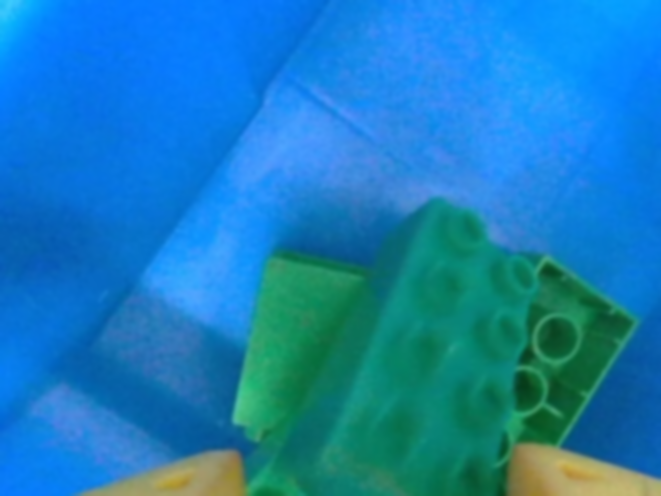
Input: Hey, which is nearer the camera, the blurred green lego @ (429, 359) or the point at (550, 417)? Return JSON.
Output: {"value": "blurred green lego @ (429, 359)"}
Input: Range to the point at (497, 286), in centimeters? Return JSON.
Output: {"value_cm": 11.0}
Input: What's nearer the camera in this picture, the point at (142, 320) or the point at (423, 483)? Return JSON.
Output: {"value": "point at (423, 483)"}
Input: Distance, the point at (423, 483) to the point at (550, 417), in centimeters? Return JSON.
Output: {"value_cm": 6.9}
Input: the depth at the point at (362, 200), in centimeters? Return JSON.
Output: {"value_cm": 16.2}
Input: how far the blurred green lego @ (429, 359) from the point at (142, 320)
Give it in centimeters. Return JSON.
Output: {"value_cm": 8.9}
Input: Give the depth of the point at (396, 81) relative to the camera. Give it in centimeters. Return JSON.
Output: {"value_cm": 16.1}
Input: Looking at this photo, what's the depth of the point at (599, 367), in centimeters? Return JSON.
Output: {"value_cm": 14.8}
